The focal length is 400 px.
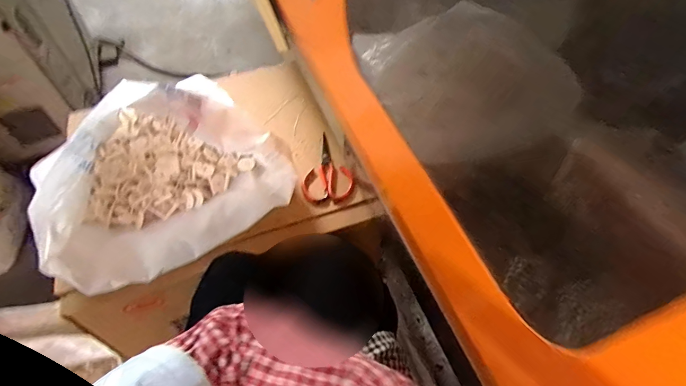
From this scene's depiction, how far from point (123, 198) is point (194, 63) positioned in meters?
1.500

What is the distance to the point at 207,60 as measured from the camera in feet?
6.649

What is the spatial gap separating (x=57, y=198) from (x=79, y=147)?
0.070 metres

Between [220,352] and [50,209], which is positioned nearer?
[220,352]

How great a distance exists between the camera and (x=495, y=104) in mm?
850

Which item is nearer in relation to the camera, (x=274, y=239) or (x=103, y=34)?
(x=274, y=239)

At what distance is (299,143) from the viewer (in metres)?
0.881

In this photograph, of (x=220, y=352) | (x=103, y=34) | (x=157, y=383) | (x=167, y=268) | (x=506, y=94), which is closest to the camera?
(x=157, y=383)

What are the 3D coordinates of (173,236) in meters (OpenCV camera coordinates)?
(-0.288, 0.073, 0.672)

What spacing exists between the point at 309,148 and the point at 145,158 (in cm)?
32.6

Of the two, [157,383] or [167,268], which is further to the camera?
[167,268]

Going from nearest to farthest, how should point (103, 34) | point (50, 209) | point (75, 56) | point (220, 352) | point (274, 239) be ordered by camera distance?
point (220, 352) < point (50, 209) < point (274, 239) < point (75, 56) < point (103, 34)

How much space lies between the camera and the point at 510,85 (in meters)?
0.832

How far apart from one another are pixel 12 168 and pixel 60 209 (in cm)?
65.0

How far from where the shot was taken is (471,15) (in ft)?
2.571

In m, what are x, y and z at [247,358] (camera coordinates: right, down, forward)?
(-0.069, 0.119, 0.286)

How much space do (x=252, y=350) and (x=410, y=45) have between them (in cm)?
70.8

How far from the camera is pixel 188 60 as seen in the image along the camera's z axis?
6.500 ft

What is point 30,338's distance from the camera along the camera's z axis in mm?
796

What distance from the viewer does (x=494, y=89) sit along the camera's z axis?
843 mm

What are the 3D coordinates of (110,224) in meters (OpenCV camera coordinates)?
(-0.386, 0.052, 0.659)

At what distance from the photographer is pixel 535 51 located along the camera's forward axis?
2.623ft

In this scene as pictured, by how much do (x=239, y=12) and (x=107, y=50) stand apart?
834 millimetres
